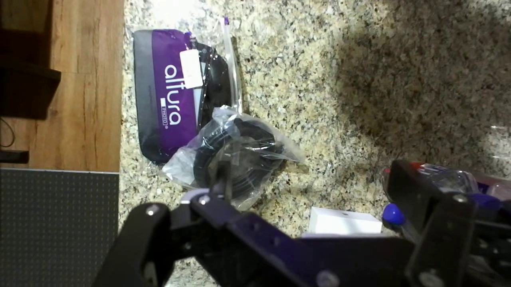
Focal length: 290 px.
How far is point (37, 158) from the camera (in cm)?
130.2
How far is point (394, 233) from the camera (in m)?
0.502
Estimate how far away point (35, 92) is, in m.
1.284
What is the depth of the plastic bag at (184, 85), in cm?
40.4
